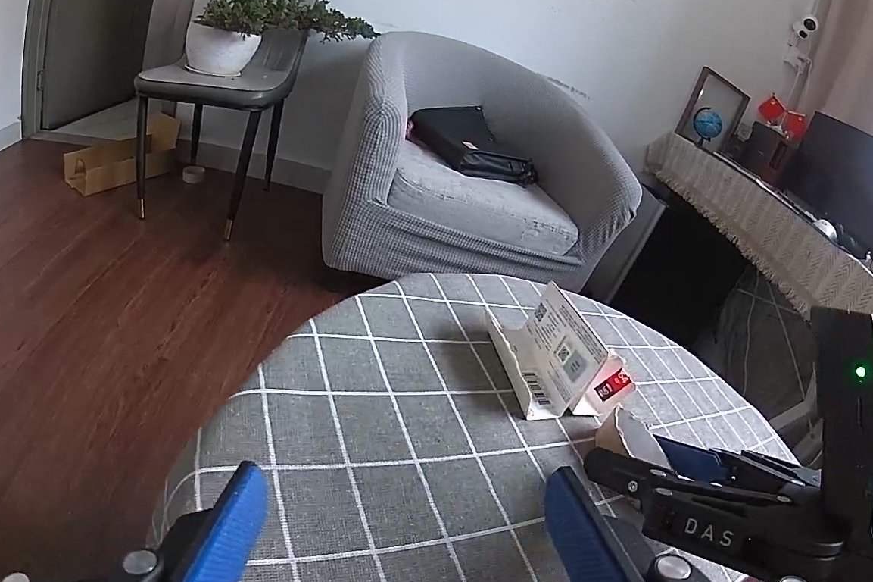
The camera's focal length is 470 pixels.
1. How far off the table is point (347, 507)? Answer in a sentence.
Its height is 0.0cm.
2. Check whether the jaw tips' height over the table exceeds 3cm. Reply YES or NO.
YES
